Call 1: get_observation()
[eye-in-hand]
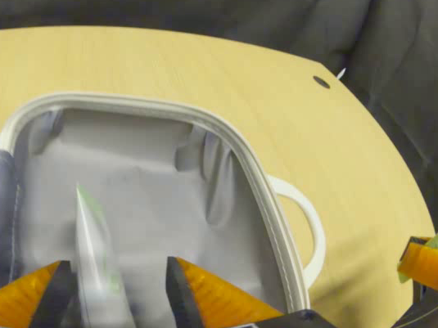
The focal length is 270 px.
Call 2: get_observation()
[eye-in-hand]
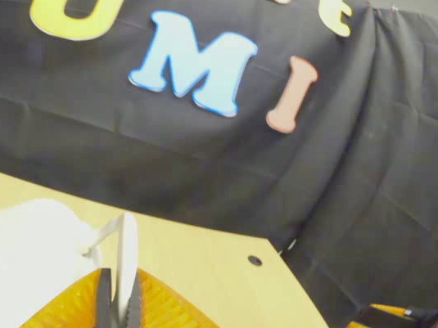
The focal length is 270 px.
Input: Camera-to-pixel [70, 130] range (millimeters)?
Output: 753 mm
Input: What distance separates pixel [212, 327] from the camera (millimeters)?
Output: 86 mm
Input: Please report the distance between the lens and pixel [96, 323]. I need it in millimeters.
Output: 76 mm
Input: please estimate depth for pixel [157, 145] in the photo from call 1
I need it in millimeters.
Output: 260 mm
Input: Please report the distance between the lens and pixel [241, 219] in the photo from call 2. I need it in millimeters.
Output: 1084 mm
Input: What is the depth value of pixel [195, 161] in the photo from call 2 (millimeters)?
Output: 936 mm
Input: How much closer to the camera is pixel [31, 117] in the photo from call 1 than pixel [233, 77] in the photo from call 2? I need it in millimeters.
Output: 714 mm
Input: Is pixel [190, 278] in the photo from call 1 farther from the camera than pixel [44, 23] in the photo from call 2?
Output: no
